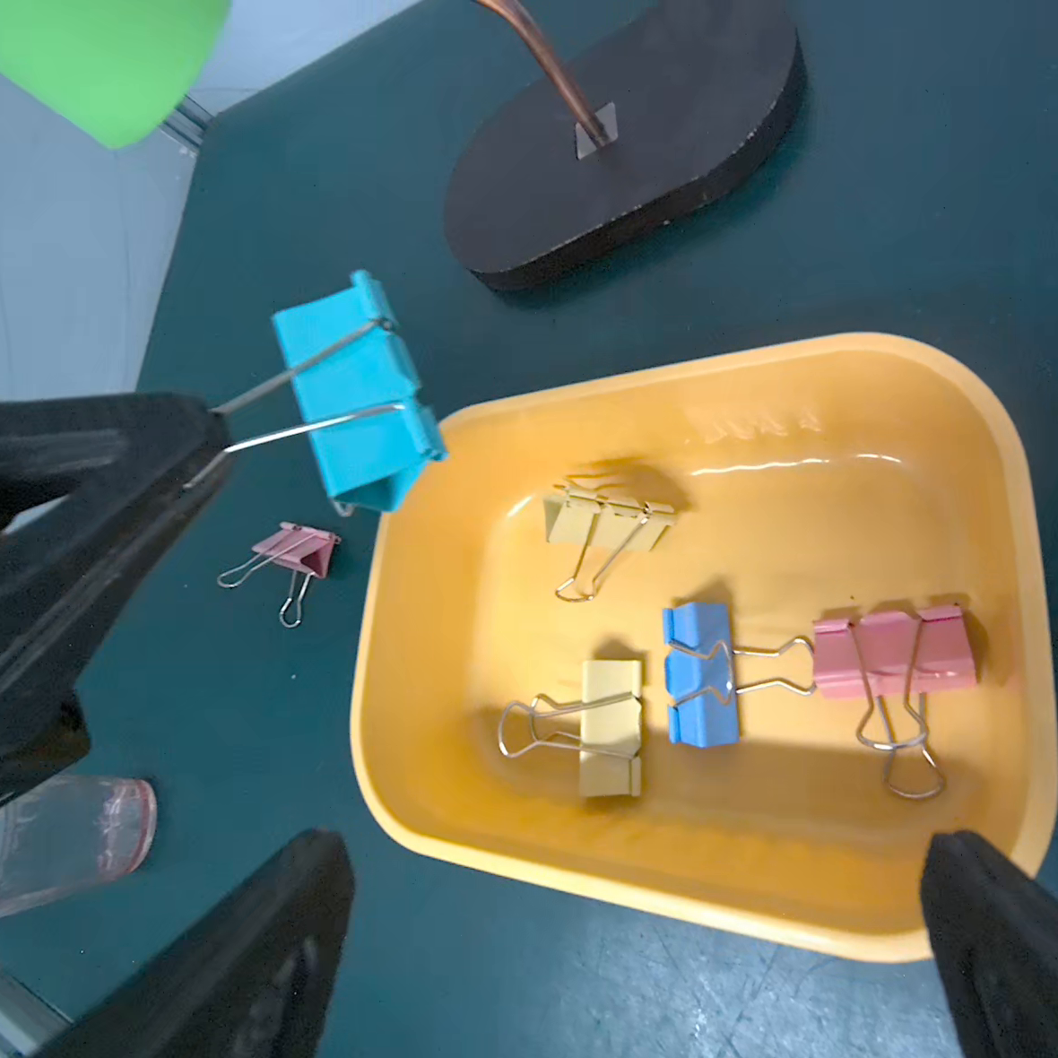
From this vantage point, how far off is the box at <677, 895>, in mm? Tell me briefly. The box at <677, 895> is at a depth of 181 mm.
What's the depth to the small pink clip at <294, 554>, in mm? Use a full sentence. From the viewpoint of this photo, the small pink clip at <294, 554> is 384 mm away.
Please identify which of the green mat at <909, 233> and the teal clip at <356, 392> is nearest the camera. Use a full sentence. Between the green mat at <909, 233> and the teal clip at <356, 392>, the one that comes first in depth is the teal clip.
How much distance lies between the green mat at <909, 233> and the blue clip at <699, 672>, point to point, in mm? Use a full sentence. The estimated distance from the blue clip at <699, 672> to the green mat at <909, 233> is 202 mm.
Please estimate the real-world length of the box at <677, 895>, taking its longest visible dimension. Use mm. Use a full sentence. The longest side of the box at <677, 895> is approximately 249 mm.
